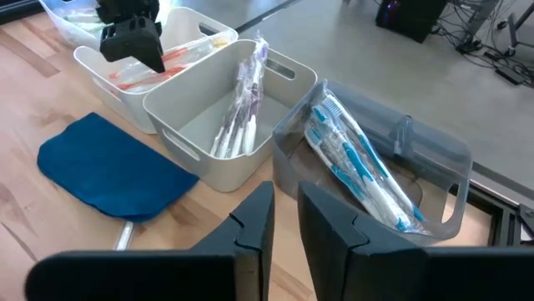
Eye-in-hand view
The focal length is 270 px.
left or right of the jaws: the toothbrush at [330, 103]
right
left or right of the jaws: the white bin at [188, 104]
left
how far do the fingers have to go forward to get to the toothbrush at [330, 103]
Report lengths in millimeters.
247
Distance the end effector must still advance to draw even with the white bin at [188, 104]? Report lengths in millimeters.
274
